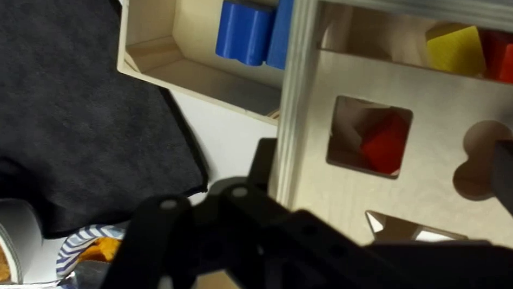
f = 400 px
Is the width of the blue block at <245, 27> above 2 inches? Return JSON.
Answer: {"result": false}
